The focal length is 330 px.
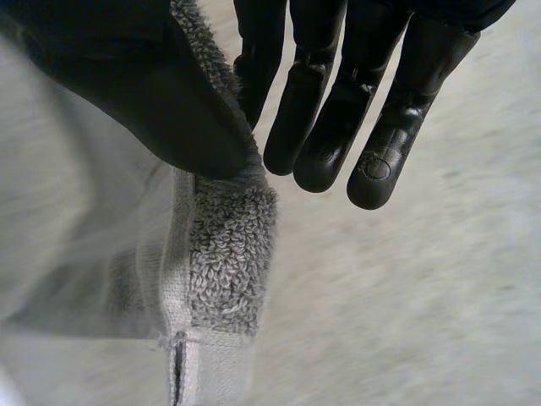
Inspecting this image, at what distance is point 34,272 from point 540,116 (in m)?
0.959

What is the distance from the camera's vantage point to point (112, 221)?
0.550 metres

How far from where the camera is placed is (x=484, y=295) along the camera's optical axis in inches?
23.39

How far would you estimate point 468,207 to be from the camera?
61.0 cm

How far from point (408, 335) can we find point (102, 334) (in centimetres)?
51.7

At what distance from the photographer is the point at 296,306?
0.575 meters

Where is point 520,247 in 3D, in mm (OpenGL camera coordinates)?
(466, -87, -608)

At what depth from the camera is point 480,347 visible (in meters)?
0.585

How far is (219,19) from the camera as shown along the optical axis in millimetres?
596

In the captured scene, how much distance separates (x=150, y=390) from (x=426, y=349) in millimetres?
475

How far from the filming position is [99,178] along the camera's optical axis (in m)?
0.553

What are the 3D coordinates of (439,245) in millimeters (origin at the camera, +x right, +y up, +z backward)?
(312, -82, -599)

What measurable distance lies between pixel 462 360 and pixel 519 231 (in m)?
0.259

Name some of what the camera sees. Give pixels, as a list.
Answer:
- towel [227, 246]

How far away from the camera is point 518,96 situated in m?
0.651
